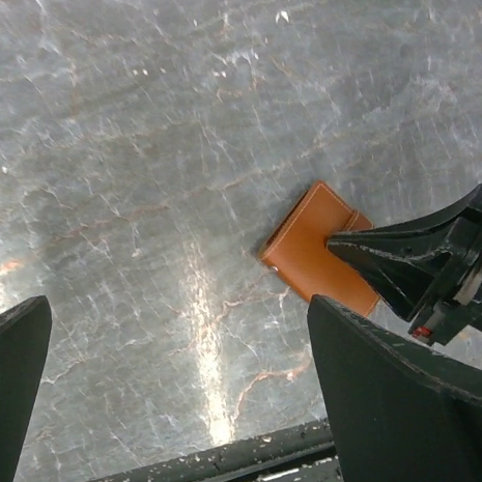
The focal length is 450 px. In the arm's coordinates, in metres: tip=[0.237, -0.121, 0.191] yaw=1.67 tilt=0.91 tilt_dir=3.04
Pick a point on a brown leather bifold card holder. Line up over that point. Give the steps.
Brown leather bifold card holder: pixel (294, 253)
Spot straight below the gripper: (116, 276)
Gap right in the picture ≈ 0.134 m
Gap up in the picture ≈ 0.017 m
Picture right, in the arm's axes = (cos(yaw), sin(yaw)) = (cos(1.67), sin(1.67)) = (-0.099, 0.995)
Picture up, in the arm's axes = (-sin(yaw), cos(yaw)) = (-0.995, -0.099)
Move = gap right * picture right + gap up * picture up = 0.134 * (-0.099, 0.995) + 0.017 * (-0.995, -0.099) = (-0.030, 0.132) m
New position = tip + move = (0.237, -0.121) + (-0.030, 0.132) = (0.207, 0.011) m
Distance to move = sqrt((-0.030)^2 + 0.132^2) = 0.135 m
Lined up before moving (within 0.02 m)? 0.135 >= 0.02, so no
